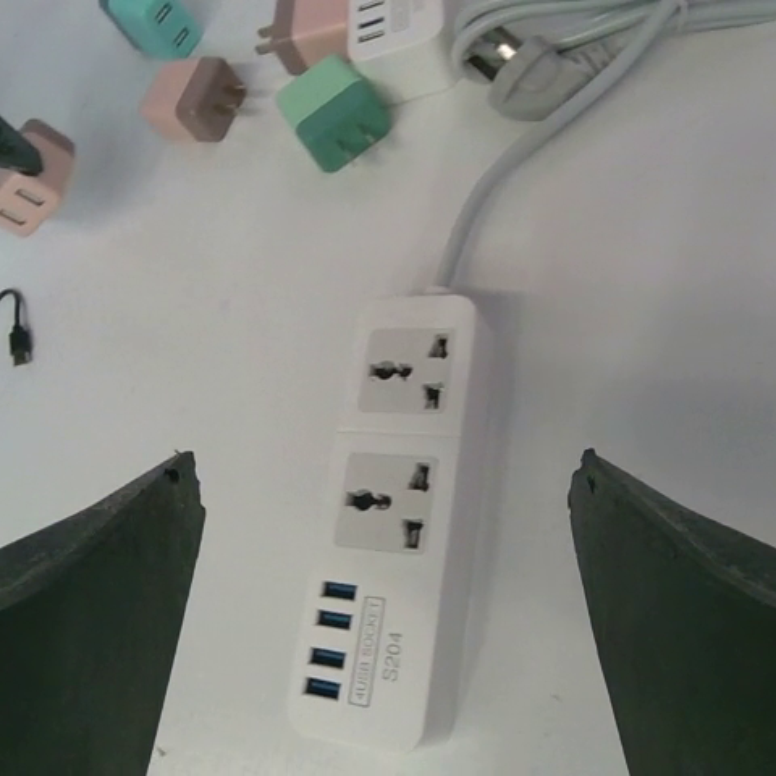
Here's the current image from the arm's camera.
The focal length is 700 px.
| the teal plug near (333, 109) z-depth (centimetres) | 33.0 |
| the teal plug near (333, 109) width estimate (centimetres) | 4.1 |
